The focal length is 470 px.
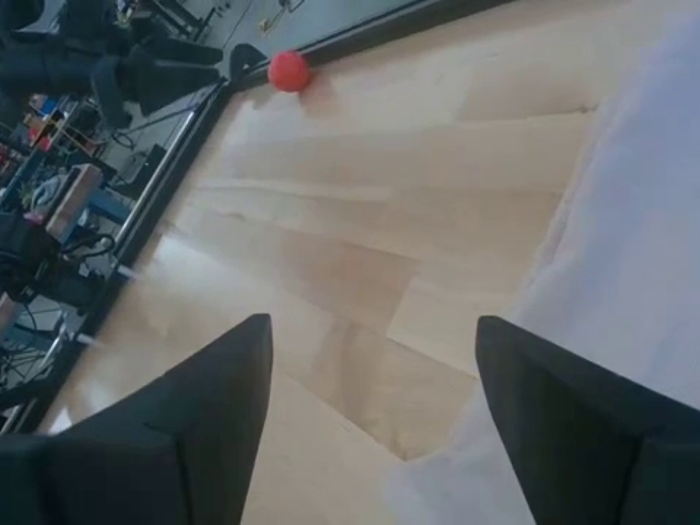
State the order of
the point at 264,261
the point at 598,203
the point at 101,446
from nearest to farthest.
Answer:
the point at 101,446 < the point at 598,203 < the point at 264,261

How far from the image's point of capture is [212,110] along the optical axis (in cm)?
71.5

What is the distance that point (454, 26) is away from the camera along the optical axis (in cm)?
35.5

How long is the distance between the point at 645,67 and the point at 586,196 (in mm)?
54

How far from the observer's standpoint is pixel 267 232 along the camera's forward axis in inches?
16.45

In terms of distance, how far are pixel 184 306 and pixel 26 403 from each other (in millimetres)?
356

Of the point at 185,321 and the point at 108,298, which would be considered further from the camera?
the point at 108,298

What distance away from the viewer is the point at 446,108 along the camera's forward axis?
314 mm

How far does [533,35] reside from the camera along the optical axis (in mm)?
286

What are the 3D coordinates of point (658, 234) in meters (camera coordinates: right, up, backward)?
(0.109, 0.010, -0.168)

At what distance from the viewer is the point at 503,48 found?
30.1 centimetres

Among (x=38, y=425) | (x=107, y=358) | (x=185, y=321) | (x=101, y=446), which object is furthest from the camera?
(x=38, y=425)

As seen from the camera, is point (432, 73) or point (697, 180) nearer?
point (697, 180)

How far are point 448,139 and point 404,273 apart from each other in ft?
0.31

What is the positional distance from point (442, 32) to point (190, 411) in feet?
1.23

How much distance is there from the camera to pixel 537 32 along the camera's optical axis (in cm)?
28.4

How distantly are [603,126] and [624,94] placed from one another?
1.5 cm

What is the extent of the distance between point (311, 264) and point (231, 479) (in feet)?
0.88

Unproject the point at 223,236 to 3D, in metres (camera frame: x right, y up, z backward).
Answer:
(-0.131, 0.026, -0.485)

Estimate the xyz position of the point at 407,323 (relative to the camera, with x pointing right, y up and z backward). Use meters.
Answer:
(0.030, -0.032, -0.249)

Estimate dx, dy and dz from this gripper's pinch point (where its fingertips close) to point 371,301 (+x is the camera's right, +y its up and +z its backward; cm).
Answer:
(0.5, -0.5, -16.8)

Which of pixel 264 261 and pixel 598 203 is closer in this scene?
pixel 598 203

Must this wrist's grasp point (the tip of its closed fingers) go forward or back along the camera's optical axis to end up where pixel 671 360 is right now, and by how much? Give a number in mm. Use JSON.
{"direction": "forward", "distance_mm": 42}

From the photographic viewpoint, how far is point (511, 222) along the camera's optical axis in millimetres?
232

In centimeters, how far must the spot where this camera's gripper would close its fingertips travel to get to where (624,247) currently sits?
11.6

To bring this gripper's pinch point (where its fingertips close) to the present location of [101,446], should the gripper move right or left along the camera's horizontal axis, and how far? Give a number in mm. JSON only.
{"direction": "left", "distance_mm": 30}

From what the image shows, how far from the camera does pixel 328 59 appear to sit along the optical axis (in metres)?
0.50
